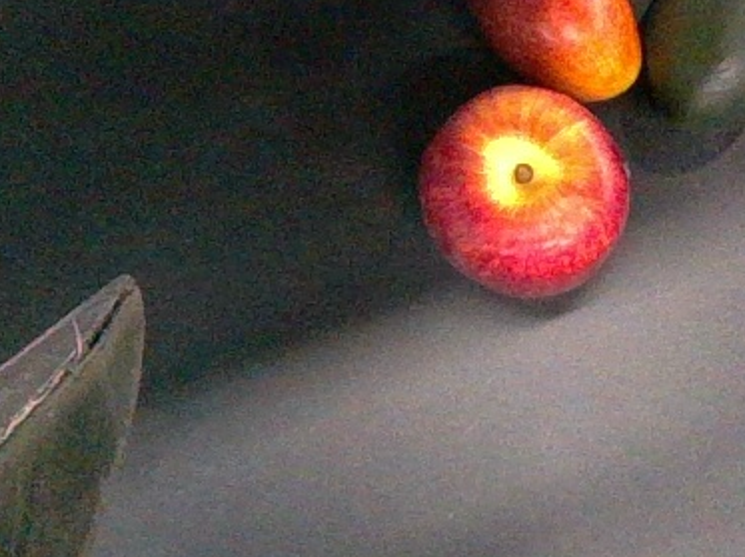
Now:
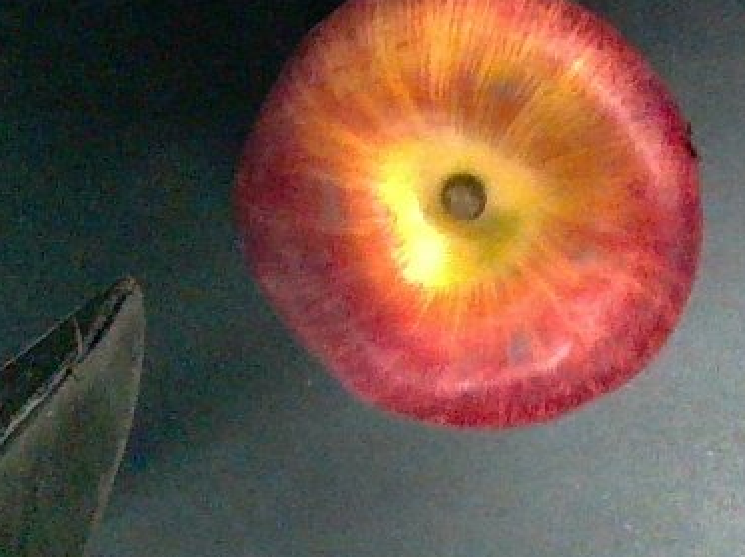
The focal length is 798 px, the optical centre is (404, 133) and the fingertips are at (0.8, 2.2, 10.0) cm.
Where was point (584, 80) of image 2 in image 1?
[581, 129]
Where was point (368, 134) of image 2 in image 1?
[489, 134]
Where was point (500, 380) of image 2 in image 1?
[526, 248]
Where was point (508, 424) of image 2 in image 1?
[526, 269]
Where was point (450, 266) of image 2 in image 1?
[513, 198]
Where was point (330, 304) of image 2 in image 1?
[458, 201]
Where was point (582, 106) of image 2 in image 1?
[578, 138]
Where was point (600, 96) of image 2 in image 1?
[586, 137]
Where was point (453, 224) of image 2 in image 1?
[517, 183]
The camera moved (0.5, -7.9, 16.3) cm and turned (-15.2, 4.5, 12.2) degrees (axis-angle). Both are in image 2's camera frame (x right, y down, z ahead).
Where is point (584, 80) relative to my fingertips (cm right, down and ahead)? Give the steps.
Match in image 1: (581, 129)
Lens distortion: small
Without the rotation = (581, 129) rotated by (15.2, -4.5, -12.2) degrees = (495, -117)
Shift in y = -117 - 80 = -197 px
Pixels from centre = -117 - 133 = -250 px
Depth = (focal length * move down - pixels from centre * move ahead) / shift = (798 * (-7.9) - (-250) * 16.3) / (-197) = (-6304.2 - (-4075)) / (-197) = -2229.2 / (-197) = 11.3 cm
Right of the camera = (x - centre x) * depth / focal length = (584 - 404) * 11.3 / 798 = 2.5 cm
Down from the camera = (y - centre y) * depth / focal length = (80 - 133) * 11.3 / 798 = -0.8 cm
Offset = (right, down, depth) - fingertips = (2.5, -0.8, 11.3) - (0.8, 2.2, 10.0) = (1.7, -3.0, 1.3) cm
Between the fingers? no
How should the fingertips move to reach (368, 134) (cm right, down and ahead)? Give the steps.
Match in image 1: (489, 134)
Lens distortion: small
Without the rotation = (489, 134) rotated by (15.2, -4.5, -12.2) degrees = (403, -93)
Shift in y = -93 - 134 = -227 px
Pixels from centre = -93 - 133 = -226 px
Depth = (focal length * move down - pixels from centre * move ahead) / shift = (798 * (-7.9) - (-226) * 16.3) / (-227) = (-6304.2 - (-3683.8)) / (-227) = -2620.4 / (-227) = 11.5 cm
Right of the camera = (x - centre x) * depth / focal length = (368 - 404) * 11.5 / 798 = -0.5 cm
Down from the camera = (y - centre y) * depth / focal length = (134 - 133) * 11.5 / 798 = 0.0 cm
Offset = (right, down, depth) - fingertips = (-0.5, 0.0, 11.5) - (0.8, 2.2, 10.0) = (-1.3, -2.2, 1.5) cm
Between the fingers? no
